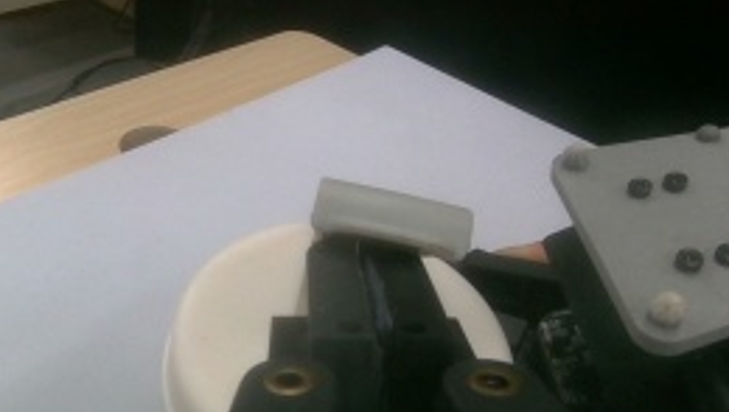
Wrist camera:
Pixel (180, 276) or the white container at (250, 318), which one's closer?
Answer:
white container at (250, 318)
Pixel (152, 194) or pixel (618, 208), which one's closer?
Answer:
pixel (618, 208)
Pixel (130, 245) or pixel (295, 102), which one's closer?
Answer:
pixel (130, 245)
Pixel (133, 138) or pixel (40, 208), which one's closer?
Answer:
pixel (40, 208)
